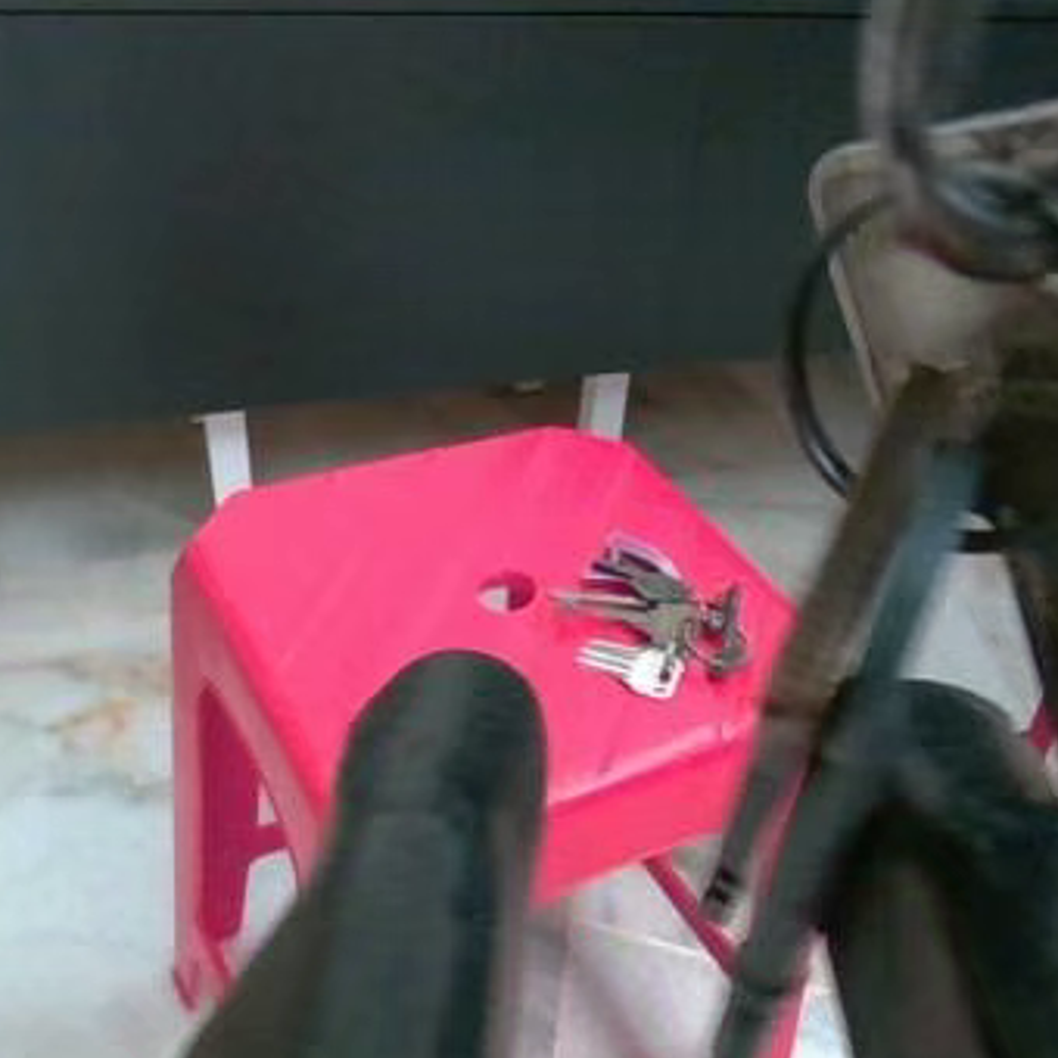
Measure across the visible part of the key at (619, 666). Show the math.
True size ≈ 4.5 cm
Edge pixels: (579, 661), (678, 675)
Size in pixels = √((678 − 579)² + (675 − 661)²) = 100 px
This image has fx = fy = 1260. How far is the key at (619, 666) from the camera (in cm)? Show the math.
Distance = focal length × true size ÷ size in pixels = 1260 × 4.5 ÷ 100 = 56.7 cm
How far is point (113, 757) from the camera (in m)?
1.102
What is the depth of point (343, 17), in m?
0.916
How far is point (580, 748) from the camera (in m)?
0.538
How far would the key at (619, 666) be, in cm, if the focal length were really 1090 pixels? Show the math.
Distance = focal length × true size ÷ size in pixels = 1090 × 4.5 ÷ 100 = 49.0 cm
